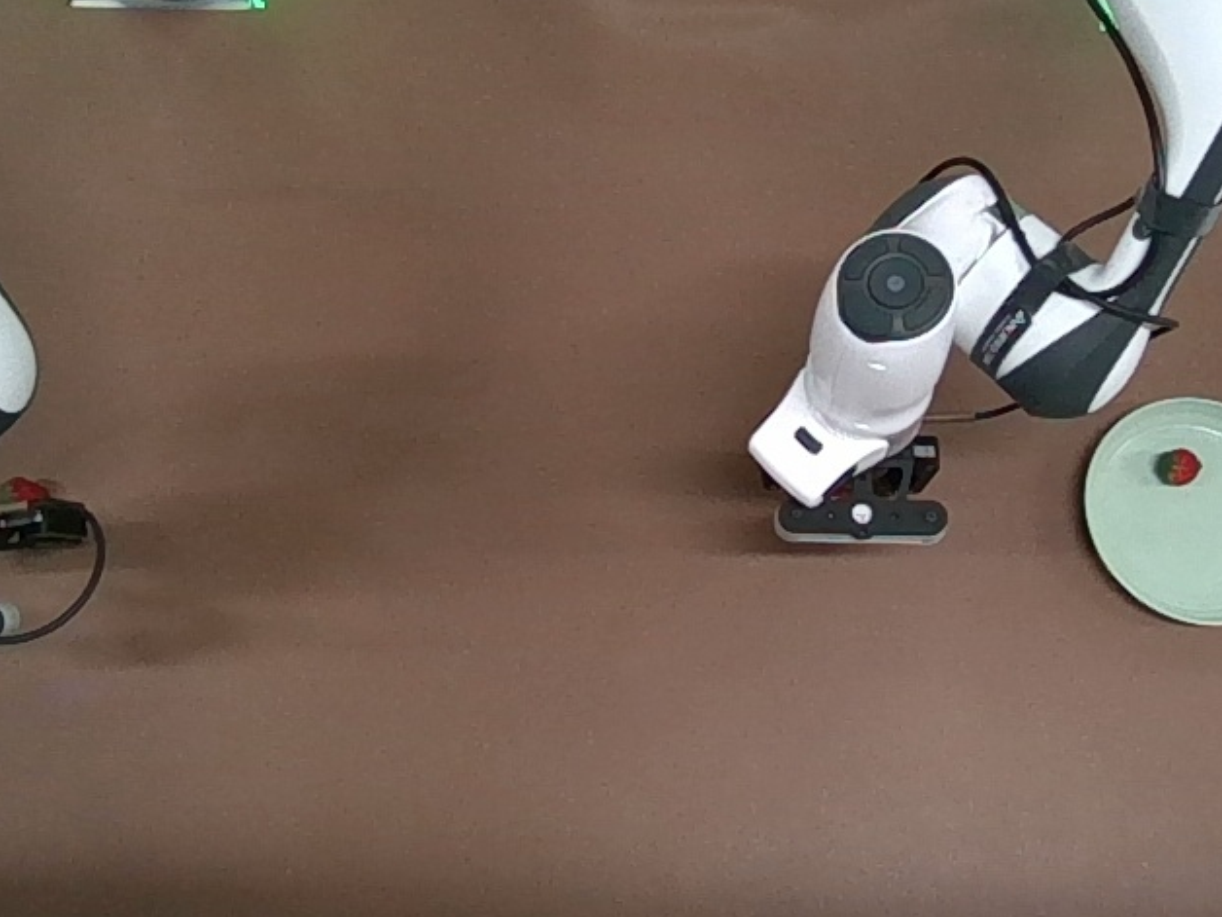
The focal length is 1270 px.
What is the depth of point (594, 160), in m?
1.201
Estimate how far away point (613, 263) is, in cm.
116.6
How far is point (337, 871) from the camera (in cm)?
99.5
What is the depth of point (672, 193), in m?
1.189
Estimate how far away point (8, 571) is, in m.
1.073
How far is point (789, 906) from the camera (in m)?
0.991
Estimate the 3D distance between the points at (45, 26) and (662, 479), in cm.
76.8
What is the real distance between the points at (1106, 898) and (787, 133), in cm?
72.3
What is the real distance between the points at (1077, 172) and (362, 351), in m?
0.683
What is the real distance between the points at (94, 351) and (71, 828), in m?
0.413
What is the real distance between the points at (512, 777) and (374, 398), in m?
0.354
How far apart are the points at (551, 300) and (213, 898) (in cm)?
56.9
